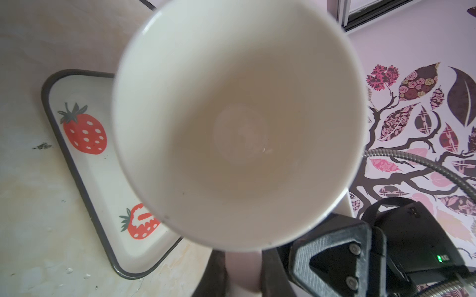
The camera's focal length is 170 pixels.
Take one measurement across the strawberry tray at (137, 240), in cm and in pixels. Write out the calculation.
True span ≈ 26.2 cm
Opposite edges: (69, 69), (152, 270)
Apparent span = √((152 − 69)² + (270 − 69)²) = 217 px
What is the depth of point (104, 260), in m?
0.200
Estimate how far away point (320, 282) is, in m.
0.105
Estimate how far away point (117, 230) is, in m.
0.216
